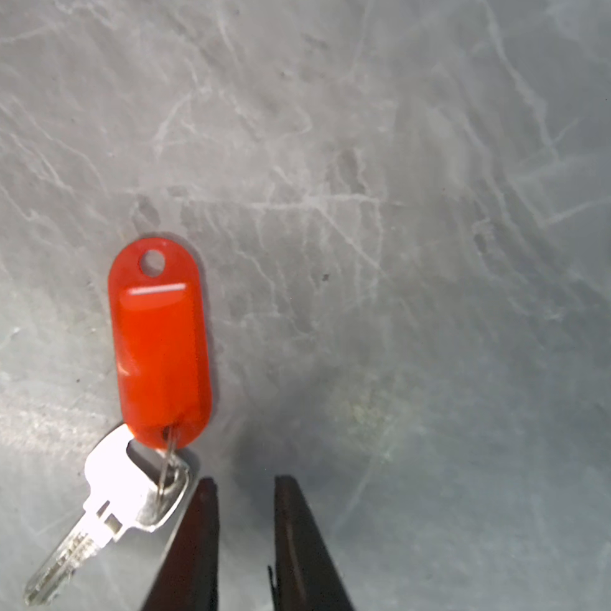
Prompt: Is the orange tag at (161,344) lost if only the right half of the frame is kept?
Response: Yes

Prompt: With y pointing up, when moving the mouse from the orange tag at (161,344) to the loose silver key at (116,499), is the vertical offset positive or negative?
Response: Negative

